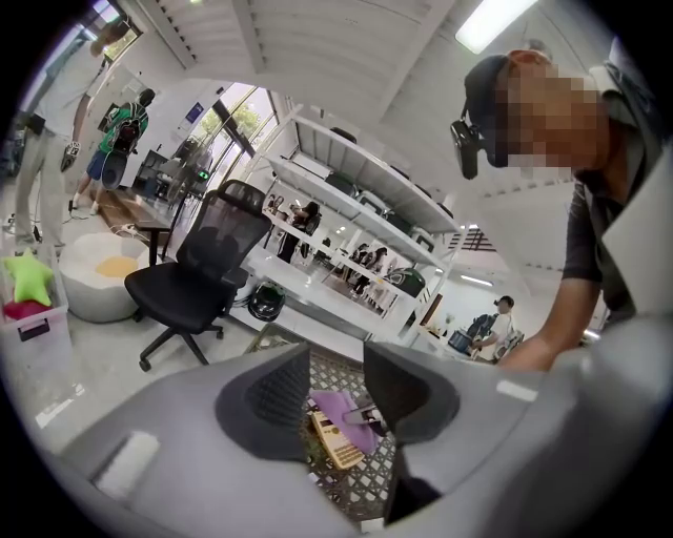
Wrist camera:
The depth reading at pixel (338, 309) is 130.7 cm.
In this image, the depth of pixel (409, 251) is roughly 153.9 cm.
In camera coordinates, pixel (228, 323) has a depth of 119.1 cm.
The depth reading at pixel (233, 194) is 88.5 cm.
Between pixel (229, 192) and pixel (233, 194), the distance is 3.3 cm.
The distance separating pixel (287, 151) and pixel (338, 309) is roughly 785.4 cm.
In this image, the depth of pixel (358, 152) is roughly 110.6 cm.
